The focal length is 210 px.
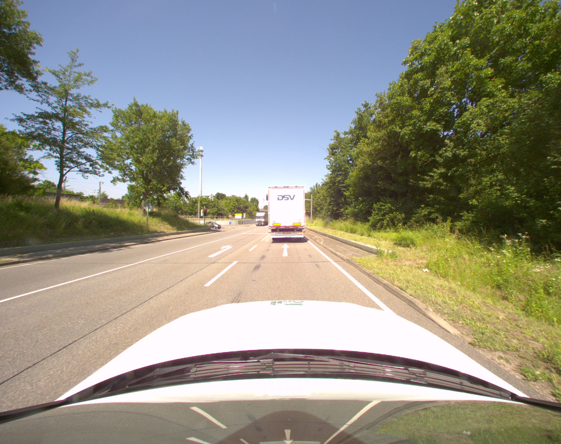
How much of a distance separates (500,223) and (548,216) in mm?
2991

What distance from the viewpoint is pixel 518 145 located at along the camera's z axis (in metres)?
5.80

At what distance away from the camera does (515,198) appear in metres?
6.02

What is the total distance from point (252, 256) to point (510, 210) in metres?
9.91

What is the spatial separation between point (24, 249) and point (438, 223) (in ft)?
63.4

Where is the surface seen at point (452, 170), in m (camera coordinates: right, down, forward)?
(7.11, -2.08, 8.87)

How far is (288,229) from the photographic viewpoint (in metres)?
17.9

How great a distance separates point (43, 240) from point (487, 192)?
22875 millimetres

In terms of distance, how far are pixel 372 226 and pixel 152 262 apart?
13.0m

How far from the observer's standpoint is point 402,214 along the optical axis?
476 inches

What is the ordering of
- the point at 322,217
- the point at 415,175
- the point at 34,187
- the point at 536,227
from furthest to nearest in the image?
the point at 322,217
the point at 34,187
the point at 415,175
the point at 536,227

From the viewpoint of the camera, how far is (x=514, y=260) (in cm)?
565

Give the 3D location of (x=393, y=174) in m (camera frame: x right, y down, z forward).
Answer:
(6.93, -2.90, 13.34)

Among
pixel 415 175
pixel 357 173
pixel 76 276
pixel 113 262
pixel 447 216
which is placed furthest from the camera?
pixel 357 173

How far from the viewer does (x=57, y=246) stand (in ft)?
34.2

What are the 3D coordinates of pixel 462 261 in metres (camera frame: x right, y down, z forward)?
(5.23, 1.19, 6.17)

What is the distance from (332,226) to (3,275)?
2401cm

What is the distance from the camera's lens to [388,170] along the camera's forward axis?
1346 centimetres

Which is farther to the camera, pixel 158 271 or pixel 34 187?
pixel 34 187

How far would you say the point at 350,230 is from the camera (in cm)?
1739

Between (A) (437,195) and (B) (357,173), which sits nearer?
(A) (437,195)

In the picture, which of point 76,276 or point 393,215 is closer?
point 76,276

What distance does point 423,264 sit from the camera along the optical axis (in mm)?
6963
